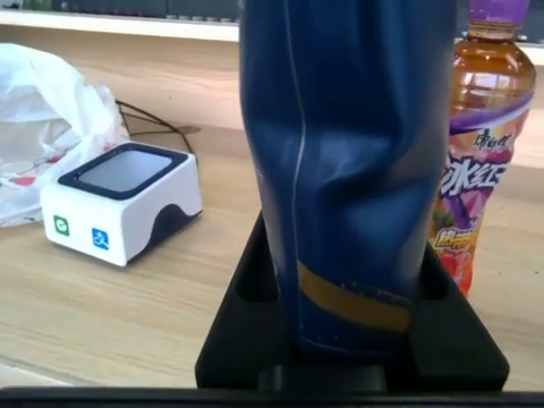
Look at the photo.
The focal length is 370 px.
1. Please tell me the depth of the point at [221, 373] as seen from the camera. In cm, please.
About 6.5 cm
2. depth of the point at [499, 207]
In cm, please.
About 42.2 cm
3. the point at [339, 360] vs the point at [65, 105], which is further away
The point at [65, 105]
